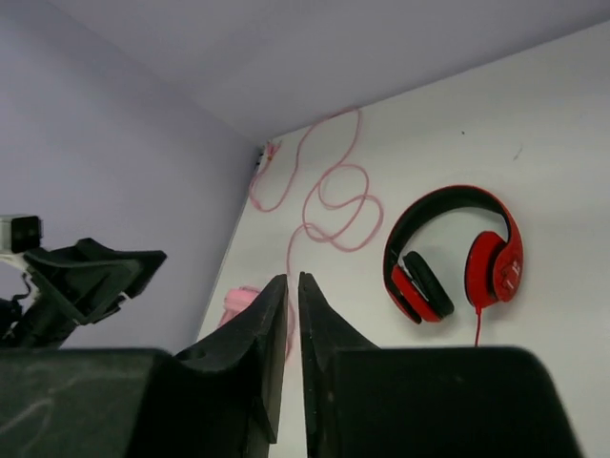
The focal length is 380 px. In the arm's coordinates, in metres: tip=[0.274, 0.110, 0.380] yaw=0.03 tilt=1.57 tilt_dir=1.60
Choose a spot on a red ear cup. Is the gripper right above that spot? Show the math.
Red ear cup: at (488, 245)
Going straight down, the gripper lands at: (559, 427)
Gap right in the picture ≈ 0.018 m (measured in the arm's xy plane; from this camera angle, the point appears left of the landing spot)
Gap up in the picture ≈ 0.159 m
Picture right, in the arm's axes = (cos(yaw), sin(yaw)) = (cos(0.03), sin(0.03)) = (1.000, 0.030)
Picture up, in the arm's axes = (-sin(yaw), cos(yaw)) = (-0.030, 1.000)
Move = gap right * picture right + gap up * picture up = 0.018 * (1.000, 0.030) + 0.159 * (-0.030, 1.000) = (0.013, 0.160) m
New position = tip + move = (0.274, 0.110) + (0.013, 0.160) = (0.287, 0.270) m
Distance to move = sqrt(0.013^2 + 0.160^2) = 0.161 m
Lined up (within 0.02 m)? 0.161 >= 0.02, so no
